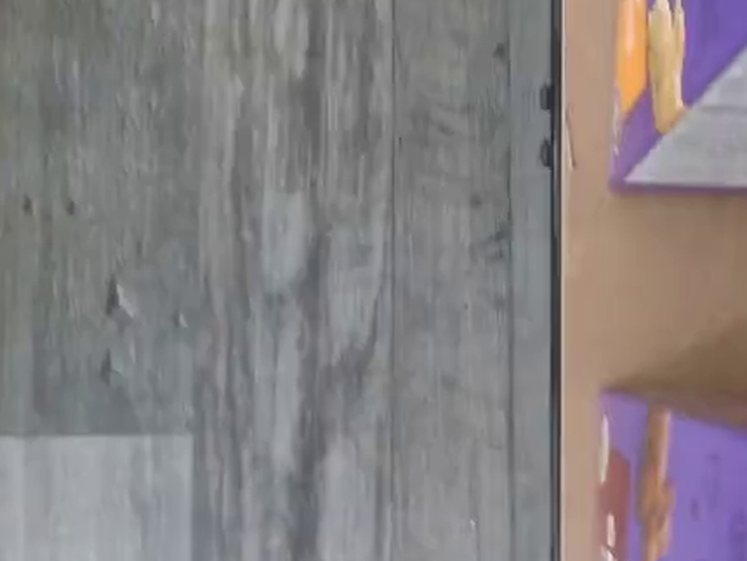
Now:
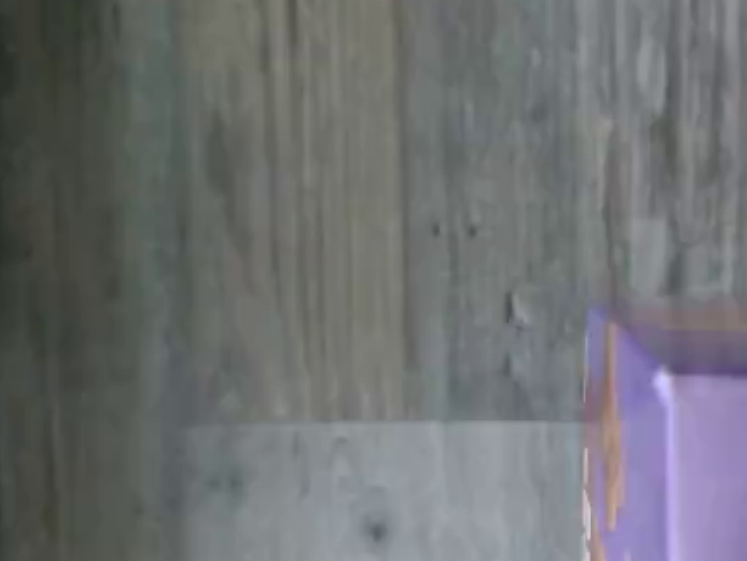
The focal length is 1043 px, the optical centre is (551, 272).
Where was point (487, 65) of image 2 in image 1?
[98, 16]
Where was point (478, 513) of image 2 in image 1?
[64, 549]
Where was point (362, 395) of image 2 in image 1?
out of view
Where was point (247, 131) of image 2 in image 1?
out of view
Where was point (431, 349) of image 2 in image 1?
[14, 347]
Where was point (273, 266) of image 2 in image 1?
out of view
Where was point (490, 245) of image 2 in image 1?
[93, 223]
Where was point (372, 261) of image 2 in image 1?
out of view
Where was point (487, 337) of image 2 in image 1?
[84, 332]
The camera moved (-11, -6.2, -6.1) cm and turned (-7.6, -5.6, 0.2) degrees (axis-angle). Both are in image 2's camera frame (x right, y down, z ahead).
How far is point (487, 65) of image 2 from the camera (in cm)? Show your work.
Match in image 1: (98, 16)
Lens distortion: small
Corrected for the turn = (98, 16) rotated by (7.6, 5.6, -0.2) degrees = (198, -122)
Shift in x = 198 - 487 = -289 px
Pixels from centre = 198 - 551 = -353 px
Depth = (focal length · move right - pixels from centre · move ahead) / shift = (1043 · (-11) - (-353) · (-6.1)) / (-289) = (-11473 - 2153.3) / (-289) = -13626.3 / (-289) = 47.1 cm
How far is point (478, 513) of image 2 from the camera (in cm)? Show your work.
Match in image 1: (64, 549)
Lens distortion: small
Corrected for the turn = (64, 549) rotated by (7.6, 5.6, -0.2) degrees = (194, 399)
Shift in x = 194 - 478 = -284 px
Pixels from centre = 194 - 551 = -357 px
Depth = (focal length · move right - pixels from centre · move ahead) / shift = (1043 · (-11) - (-357) · (-6.1)) / (-284) = (-11473 - 2177.7) / (-284) = -13650.7 / (-284) = 48.1 cm
